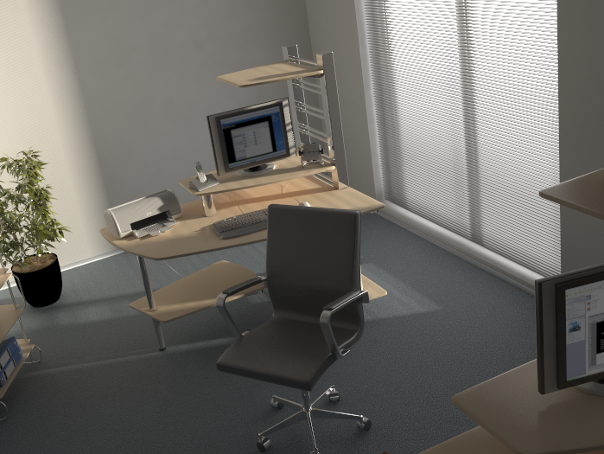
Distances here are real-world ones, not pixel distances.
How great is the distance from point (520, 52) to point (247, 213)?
1781mm

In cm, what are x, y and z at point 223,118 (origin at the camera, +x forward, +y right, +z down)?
(451, -47, -64)

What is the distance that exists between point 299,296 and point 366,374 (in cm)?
73

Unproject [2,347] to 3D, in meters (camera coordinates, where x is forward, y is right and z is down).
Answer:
(4.42, -1.76, 0.70)

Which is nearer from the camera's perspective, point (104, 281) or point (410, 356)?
point (410, 356)

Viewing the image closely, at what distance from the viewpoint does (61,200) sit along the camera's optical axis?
5833 millimetres

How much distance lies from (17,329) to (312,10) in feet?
11.0

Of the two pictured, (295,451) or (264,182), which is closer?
(295,451)

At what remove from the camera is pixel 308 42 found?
638cm

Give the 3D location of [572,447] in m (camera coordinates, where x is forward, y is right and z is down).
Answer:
(2.16, 0.74, 0.61)

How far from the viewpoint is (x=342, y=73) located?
19.9 ft

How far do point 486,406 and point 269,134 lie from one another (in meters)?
2.65

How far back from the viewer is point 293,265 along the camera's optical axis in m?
3.68

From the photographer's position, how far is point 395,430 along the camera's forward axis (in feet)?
12.2

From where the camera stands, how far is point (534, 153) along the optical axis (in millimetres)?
4426

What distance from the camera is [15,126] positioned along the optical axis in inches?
217

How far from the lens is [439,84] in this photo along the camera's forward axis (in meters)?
5.06

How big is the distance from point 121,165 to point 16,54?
1.14 meters

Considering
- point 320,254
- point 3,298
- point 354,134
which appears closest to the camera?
point 320,254

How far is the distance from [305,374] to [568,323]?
1.32 metres

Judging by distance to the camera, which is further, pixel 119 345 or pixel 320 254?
pixel 119 345

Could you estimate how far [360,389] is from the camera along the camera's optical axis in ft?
13.2

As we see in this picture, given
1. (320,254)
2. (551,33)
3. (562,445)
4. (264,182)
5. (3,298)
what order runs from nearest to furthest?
(562,445) → (320,254) → (551,33) → (264,182) → (3,298)
